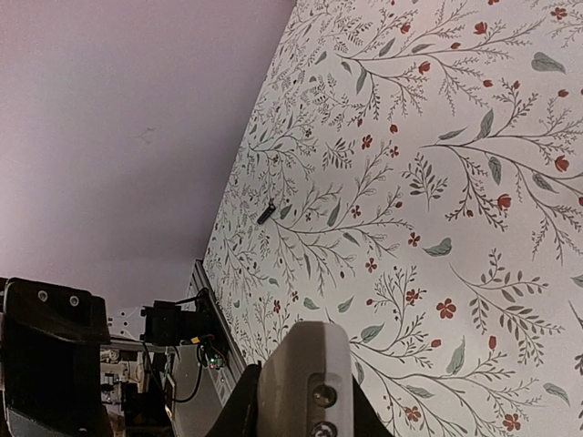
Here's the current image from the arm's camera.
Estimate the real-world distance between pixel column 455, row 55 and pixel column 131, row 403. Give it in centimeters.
That's roughly 421.5 centimeters.
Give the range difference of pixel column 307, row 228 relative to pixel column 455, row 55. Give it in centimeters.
About 15.5 centimeters further away.
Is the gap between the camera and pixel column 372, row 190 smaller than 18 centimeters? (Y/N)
N
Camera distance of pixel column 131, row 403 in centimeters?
The depth is 296.4 centimeters.
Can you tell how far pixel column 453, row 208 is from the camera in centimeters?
23.0 centimeters from the camera.
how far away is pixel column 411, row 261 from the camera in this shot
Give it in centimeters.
Estimated at 25.6 centimeters.
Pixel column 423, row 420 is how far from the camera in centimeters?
20.3 centimeters.
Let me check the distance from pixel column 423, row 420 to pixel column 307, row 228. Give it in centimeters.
About 26.2 centimeters, straight-line.
